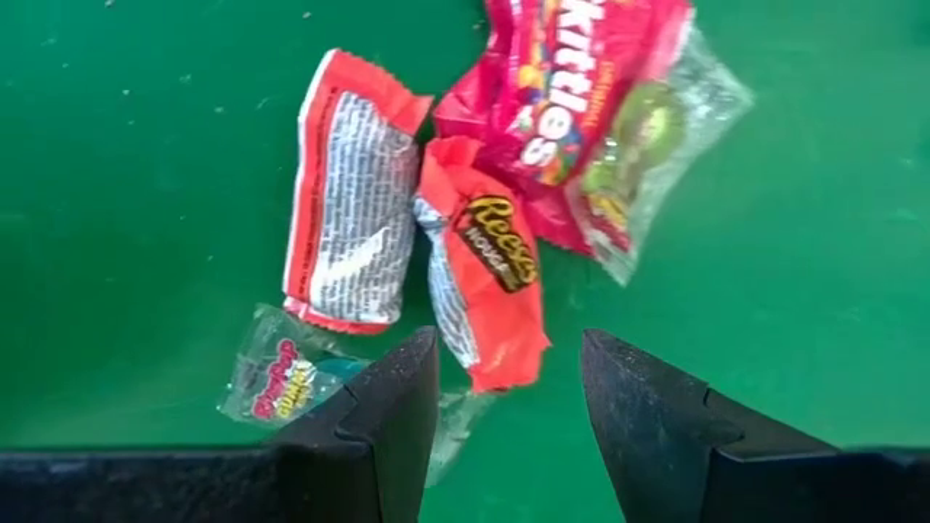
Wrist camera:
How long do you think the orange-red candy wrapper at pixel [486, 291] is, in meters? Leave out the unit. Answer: 0.07
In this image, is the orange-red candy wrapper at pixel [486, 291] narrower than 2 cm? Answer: no
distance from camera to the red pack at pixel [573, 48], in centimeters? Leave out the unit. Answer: 13
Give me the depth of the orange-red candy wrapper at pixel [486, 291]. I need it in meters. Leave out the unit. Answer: 0.13
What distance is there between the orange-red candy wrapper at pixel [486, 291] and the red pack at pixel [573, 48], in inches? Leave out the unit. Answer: 3
